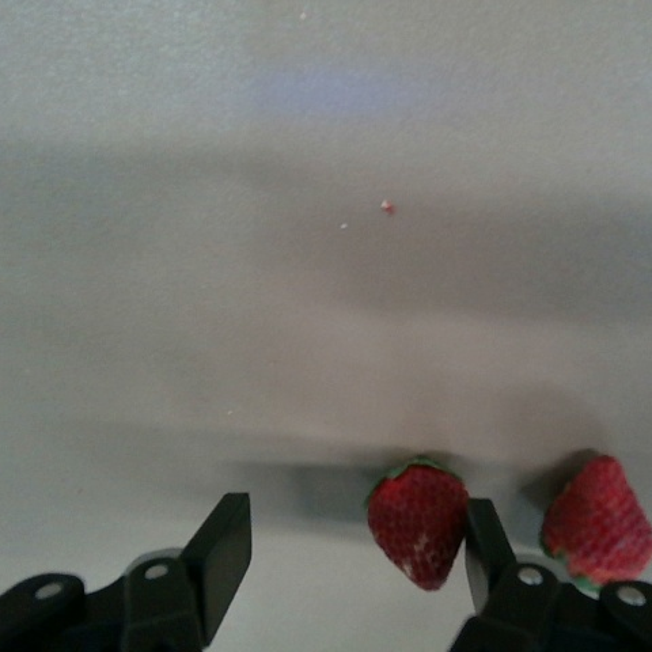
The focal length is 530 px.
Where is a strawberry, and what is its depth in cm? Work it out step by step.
Position in the image: (419, 520)
Edges: (394, 564), (441, 469)
Size in the image = √((441 - 394)² + (564 - 469)²) = 106 px
Actual size ≈ 3.1 cm
Distance = focal length × actual size / size in the image = 530 × 3.1 / 106 = 15.5 cm
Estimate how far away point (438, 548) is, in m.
0.149
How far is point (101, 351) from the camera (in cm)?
15.7
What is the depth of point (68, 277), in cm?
14.9
